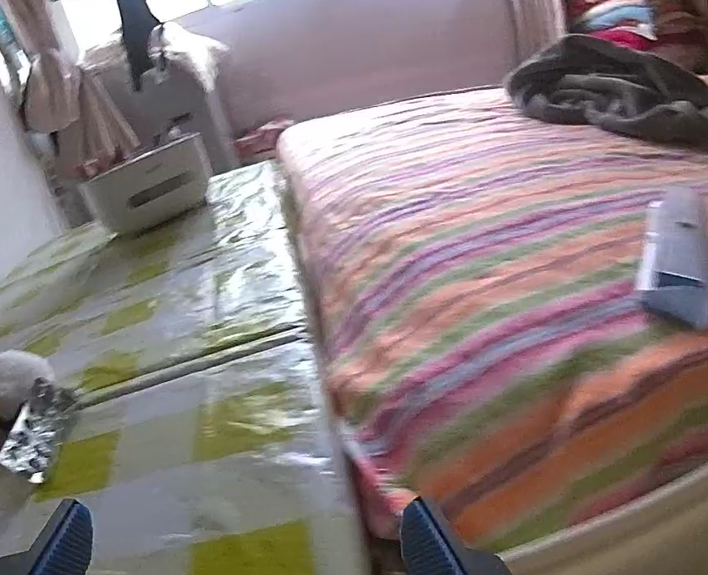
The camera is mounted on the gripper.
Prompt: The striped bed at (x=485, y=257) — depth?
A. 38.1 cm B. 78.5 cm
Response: A

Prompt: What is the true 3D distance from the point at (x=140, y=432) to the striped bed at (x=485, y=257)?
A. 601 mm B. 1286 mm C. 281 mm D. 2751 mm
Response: C

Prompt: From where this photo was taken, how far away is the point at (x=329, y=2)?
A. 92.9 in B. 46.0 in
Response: A

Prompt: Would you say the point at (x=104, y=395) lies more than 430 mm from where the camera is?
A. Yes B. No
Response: B

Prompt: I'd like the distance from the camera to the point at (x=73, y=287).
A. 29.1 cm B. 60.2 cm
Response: B

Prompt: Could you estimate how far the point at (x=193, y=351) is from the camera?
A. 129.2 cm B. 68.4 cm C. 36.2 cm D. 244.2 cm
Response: C

